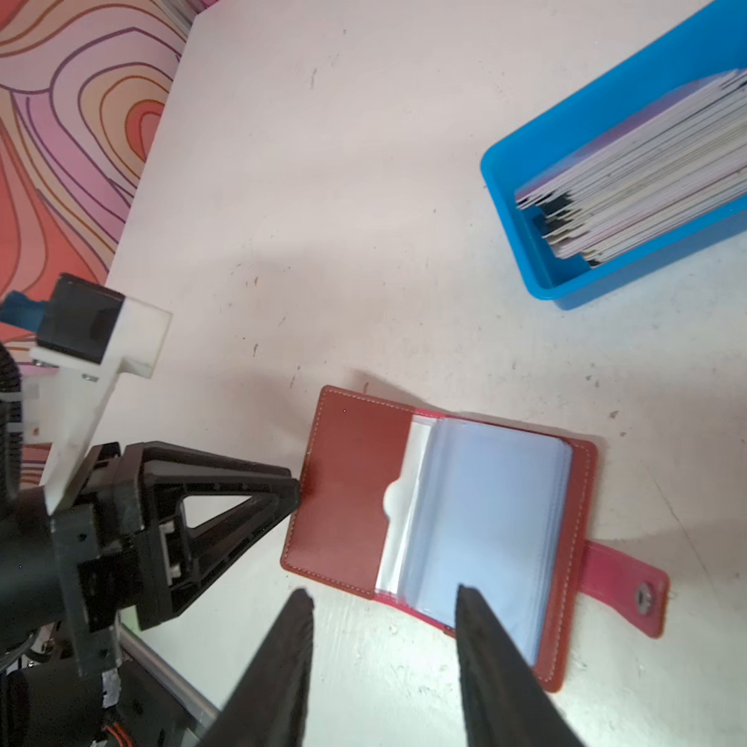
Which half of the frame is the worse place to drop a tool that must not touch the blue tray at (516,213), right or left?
right
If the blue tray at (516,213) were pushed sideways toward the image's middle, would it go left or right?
left
